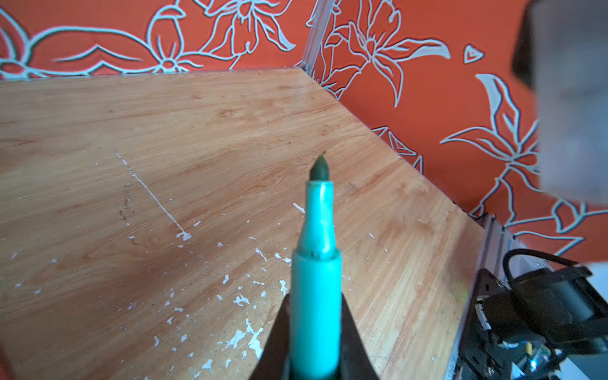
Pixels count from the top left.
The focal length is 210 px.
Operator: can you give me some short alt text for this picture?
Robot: a teal marker with a dark tip held upright over a worn wooden table, with an orange-red wall of white floral outlines behind it.
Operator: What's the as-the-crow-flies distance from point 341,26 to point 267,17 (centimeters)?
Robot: 23.7 centimeters
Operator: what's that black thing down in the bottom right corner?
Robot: it looks like a black bag or case with a looped strap or handle.
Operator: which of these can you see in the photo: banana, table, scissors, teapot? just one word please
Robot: table
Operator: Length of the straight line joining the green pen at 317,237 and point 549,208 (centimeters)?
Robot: 71.9 centimeters
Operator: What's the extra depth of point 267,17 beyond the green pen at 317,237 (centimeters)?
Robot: 53.0 centimeters
